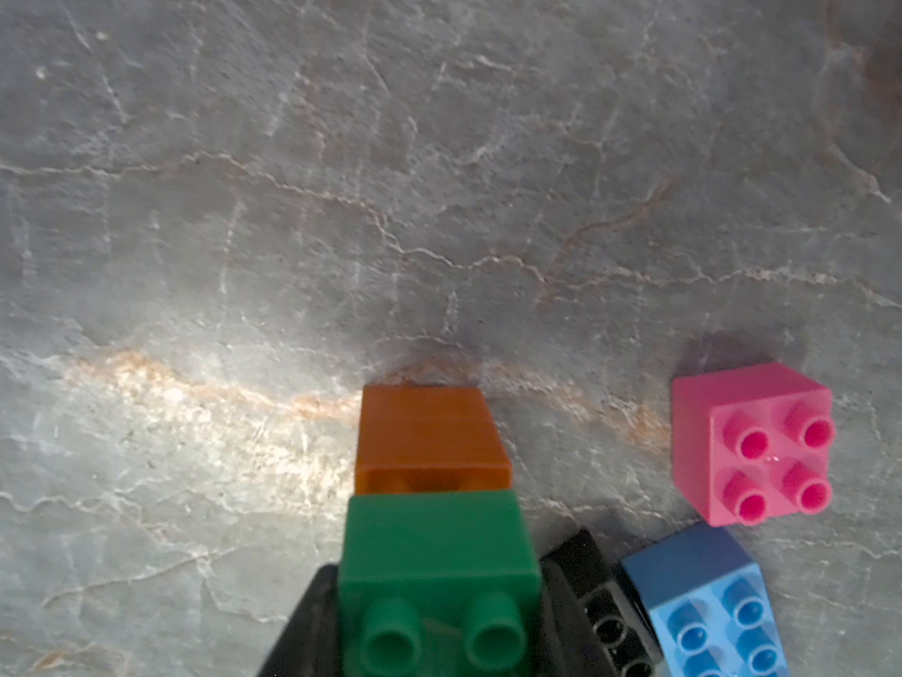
Would a stick that only spans the distance from the camera to the green oblong brick at (438, 542) be long enough to touch the pink brick at (750, 443) from the camera?
no
Does nudging the green oblong brick at (438, 542) toward the right edge of the picture mean closing in on the pink brick at (750, 443) sideways?
yes
Using a heat-style depth colormap where near is light and far is dark, would the green oblong brick at (438, 542) or the pink brick at (750, 443) be the lighter patch? Answer the green oblong brick at (438, 542) or the pink brick at (750, 443).
the green oblong brick
Which edge of the image, right or left, is the pink brick at (750, 443) closer to than the gripper is?
right
